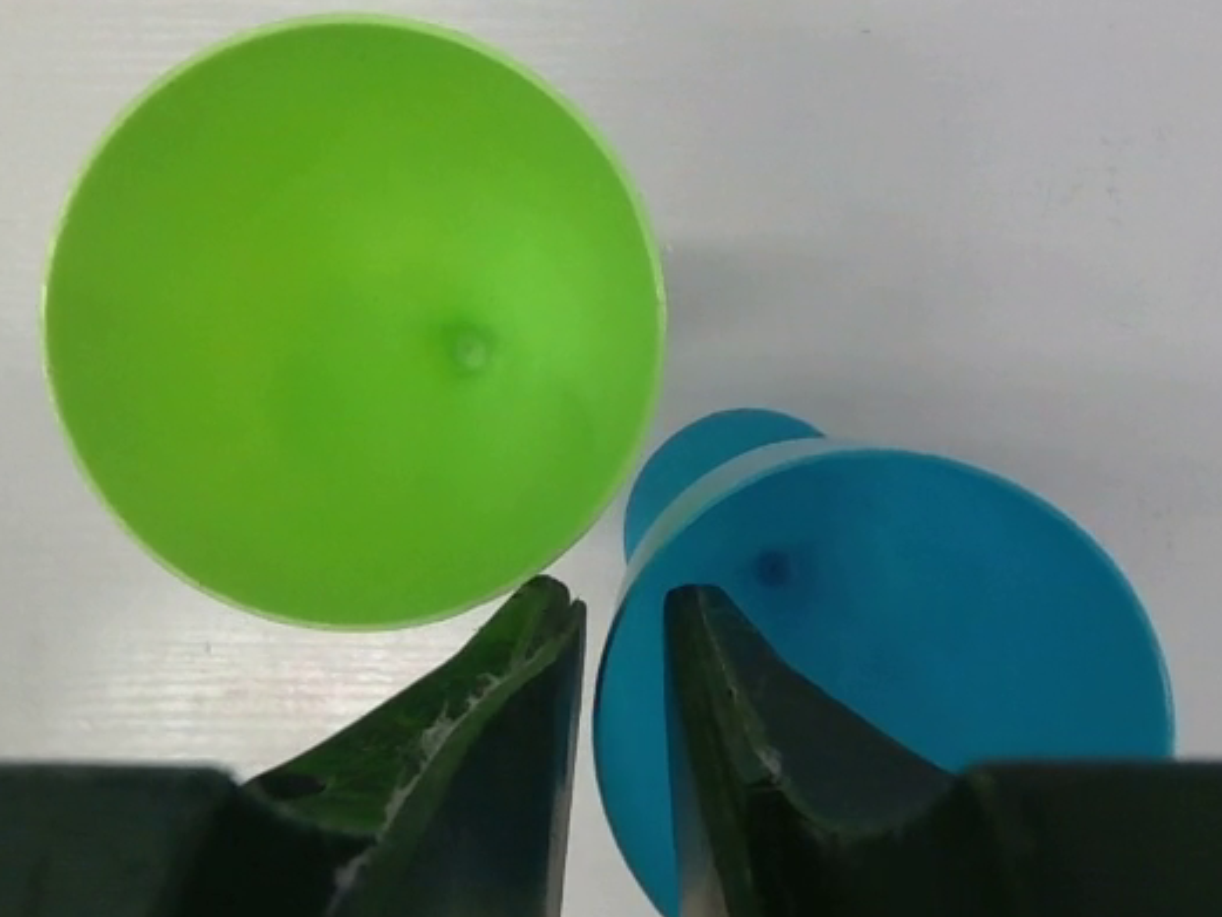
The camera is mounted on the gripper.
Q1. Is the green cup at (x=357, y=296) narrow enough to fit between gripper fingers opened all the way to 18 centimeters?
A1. yes

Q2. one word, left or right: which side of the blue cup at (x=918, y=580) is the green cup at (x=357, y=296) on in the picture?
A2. left

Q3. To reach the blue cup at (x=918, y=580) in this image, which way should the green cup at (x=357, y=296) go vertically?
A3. down

